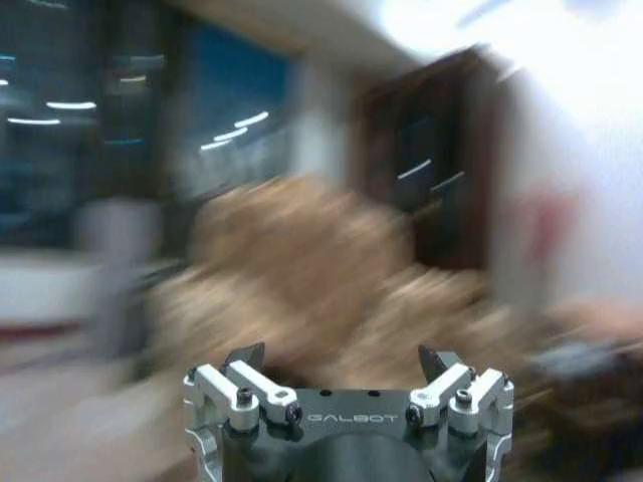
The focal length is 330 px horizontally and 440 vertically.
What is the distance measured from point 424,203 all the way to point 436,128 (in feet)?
1.53

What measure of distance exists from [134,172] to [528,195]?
9.742 ft

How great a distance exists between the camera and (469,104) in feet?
8.05

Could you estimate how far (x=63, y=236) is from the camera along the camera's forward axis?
7.501 ft

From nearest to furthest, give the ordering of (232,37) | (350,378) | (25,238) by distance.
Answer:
(350,378) → (25,238) → (232,37)

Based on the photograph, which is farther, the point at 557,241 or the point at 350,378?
the point at 557,241

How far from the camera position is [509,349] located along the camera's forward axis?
121.3 cm

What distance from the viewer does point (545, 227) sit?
2.28m

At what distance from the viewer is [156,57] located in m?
2.51

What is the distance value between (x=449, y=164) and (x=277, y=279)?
6.003 feet

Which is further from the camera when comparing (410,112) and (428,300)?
(410,112)

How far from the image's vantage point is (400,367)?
1.26 metres

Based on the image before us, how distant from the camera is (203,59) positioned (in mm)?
2689

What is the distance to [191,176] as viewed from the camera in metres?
2.71

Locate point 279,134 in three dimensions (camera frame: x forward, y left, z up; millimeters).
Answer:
(3010, 420, 758)

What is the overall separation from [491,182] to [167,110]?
101.79 inches

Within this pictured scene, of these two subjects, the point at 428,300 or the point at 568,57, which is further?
the point at 568,57

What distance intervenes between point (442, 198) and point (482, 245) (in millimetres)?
400

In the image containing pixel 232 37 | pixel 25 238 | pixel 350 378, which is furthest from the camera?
pixel 232 37

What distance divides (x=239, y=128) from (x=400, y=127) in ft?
4.75

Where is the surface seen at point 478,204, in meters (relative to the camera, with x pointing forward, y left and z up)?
(2.514, -1.186, 0.228)

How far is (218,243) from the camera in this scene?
1204 mm

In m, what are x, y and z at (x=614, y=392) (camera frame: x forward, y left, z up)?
(1.280, -1.144, -0.442)
